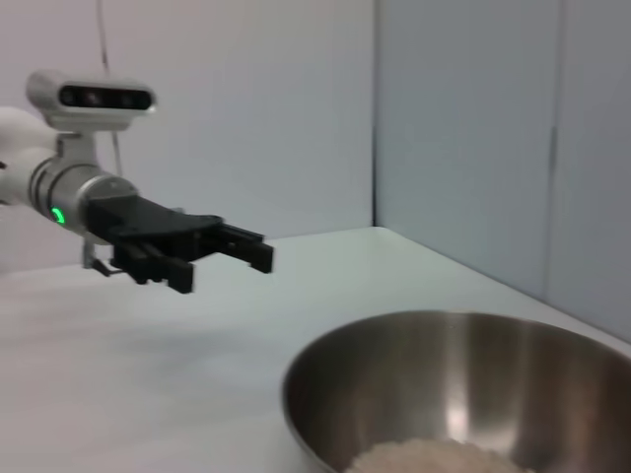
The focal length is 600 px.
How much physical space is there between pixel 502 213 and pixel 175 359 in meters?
0.425

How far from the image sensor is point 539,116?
2.163 feet

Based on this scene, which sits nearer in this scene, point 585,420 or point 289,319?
point 585,420

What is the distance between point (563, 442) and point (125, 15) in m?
0.732

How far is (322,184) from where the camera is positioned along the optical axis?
3.237ft

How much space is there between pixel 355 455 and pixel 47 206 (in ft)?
1.016

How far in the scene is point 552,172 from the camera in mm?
653

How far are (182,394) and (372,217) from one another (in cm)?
59.3

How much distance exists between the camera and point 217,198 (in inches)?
36.36

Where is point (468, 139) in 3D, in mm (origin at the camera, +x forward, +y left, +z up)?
(778, -190, 128)

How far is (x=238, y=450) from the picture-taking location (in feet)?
1.429

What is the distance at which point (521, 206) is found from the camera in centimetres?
70.5

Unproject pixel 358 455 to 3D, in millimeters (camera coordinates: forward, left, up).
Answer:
(417, -25, -151)

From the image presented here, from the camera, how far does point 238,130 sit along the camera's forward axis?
90.7cm

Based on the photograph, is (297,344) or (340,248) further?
(340,248)

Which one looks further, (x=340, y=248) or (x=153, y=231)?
(x=340, y=248)

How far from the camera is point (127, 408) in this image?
493 mm

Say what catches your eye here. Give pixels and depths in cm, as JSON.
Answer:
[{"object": "rice", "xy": [433, 457], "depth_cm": 42.0}, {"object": "bowl", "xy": [443, 384], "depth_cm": 43.3}]
